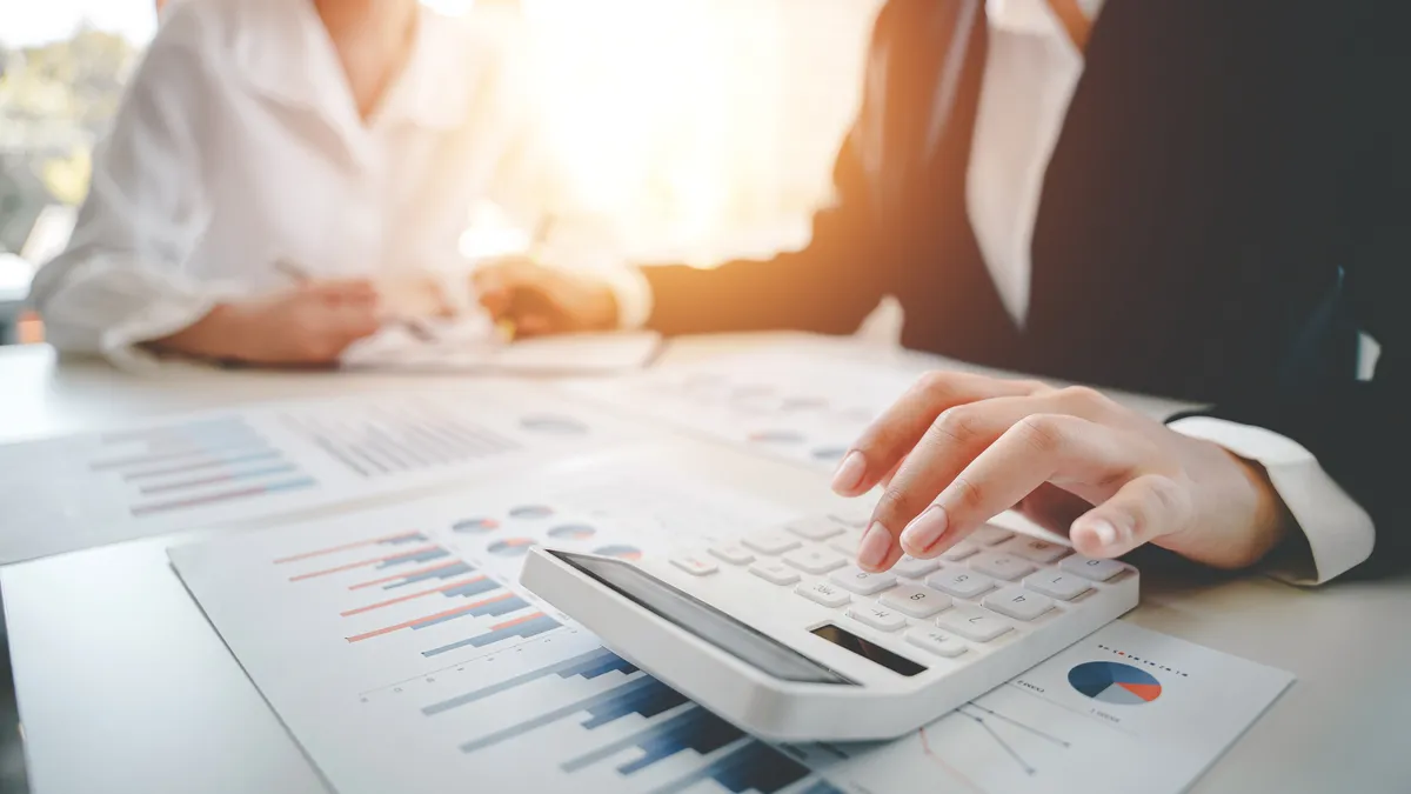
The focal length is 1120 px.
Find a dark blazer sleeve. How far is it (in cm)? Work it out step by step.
Location: (783, 279)
Edge pixels: (656, 329), (866, 239)
Apparent size = √((866 - 656)² + (329 - 239)²) = 228 px
Actual size ≈ 16.6 cm
Depth = focal length × actual size / apparent size = 1120 × 16.6 / 228 = 81.5 cm
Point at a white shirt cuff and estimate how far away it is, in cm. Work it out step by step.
Location: (1298, 493)
Edge pixels: (1212, 416), (1363, 560)
Apparent size = √((1363 - 1212)² + (560 - 416)²) = 209 px
Actual size ≈ 6.4 cm
Depth = focal length × actual size / apparent size = 1120 × 6.4 / 209 = 34.3 cm
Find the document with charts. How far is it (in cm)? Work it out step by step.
Location: (764, 399)
Edge pixels: (567, 387), (891, 401)
Apparent size = √((891 - 567)² + (401 - 387)²) = 324 px
Actual size ≈ 16.6 cm
Depth = focal length × actual size / apparent size = 1120 × 16.6 / 324 = 57.4 cm
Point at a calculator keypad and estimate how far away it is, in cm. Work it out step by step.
Location: (916, 588)
Edge pixels: (670, 559), (1123, 571)
Apparent size = √((1123 - 670)² + (571 - 559)²) = 453 px
Actual size ≈ 12.2 cm
Depth = focal length × actual size / apparent size = 1120 × 12.2 / 453 = 30.2 cm
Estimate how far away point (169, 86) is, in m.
0.79
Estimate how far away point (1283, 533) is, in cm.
34.6
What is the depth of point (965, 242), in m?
0.70
